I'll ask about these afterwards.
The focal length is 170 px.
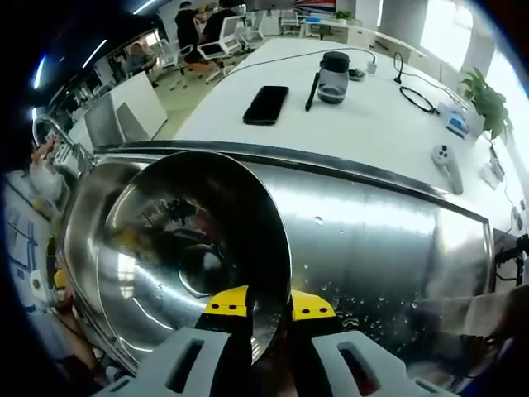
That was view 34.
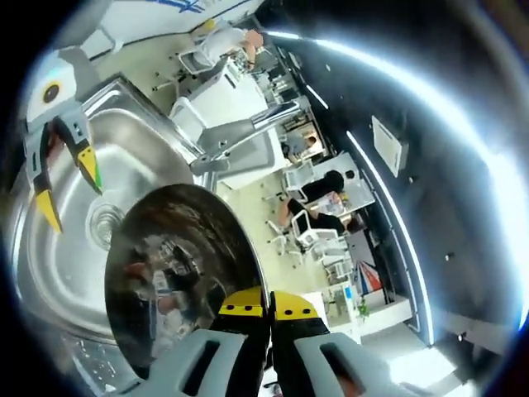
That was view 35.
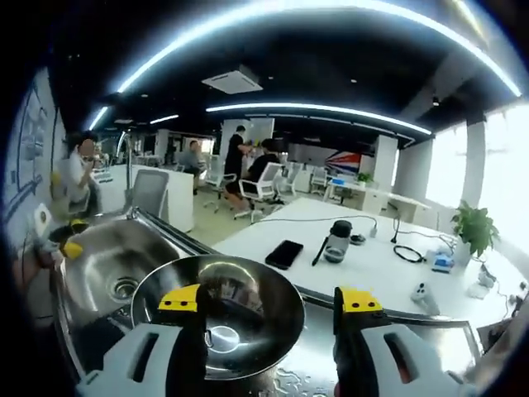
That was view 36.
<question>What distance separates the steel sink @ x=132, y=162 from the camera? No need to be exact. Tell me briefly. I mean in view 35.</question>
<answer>I'd estimate 35 cm.</answer>
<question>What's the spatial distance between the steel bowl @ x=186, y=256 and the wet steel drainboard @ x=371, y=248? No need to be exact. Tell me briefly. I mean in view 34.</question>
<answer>Estimated: 21 cm.</answer>
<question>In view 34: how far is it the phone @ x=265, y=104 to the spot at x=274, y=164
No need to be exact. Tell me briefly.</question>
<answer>Somewhere around 22 cm.</answer>
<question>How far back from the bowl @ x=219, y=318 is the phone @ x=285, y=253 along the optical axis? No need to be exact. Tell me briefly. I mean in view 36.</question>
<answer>About 32 cm.</answer>
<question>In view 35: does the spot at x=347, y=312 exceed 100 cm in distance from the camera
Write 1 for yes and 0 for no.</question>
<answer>1</answer>
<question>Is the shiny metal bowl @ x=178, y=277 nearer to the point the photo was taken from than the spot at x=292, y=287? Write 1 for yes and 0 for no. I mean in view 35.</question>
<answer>1</answer>
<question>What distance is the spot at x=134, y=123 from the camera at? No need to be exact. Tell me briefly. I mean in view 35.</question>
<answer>About 29 cm from the camera.</answer>
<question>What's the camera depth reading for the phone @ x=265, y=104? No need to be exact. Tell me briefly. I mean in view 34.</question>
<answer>Depth: 36 cm.</answer>
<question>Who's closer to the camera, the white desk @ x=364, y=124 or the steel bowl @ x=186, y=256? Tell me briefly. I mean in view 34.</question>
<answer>Looks like the steel bowl.</answer>
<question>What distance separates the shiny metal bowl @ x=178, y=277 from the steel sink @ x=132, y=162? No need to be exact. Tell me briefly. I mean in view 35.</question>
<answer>roughly 39 cm</answer>
